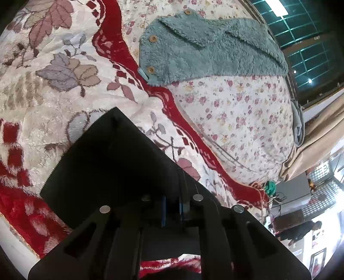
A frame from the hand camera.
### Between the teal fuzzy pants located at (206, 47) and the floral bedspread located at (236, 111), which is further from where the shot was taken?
the floral bedspread

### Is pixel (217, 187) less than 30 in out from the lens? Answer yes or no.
yes

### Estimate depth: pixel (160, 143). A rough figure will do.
10 in

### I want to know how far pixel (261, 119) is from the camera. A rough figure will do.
21 in

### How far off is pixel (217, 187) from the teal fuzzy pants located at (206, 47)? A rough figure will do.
19 in

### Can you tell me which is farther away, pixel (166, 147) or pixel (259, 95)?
pixel (259, 95)

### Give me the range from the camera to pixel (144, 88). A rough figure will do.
13 in

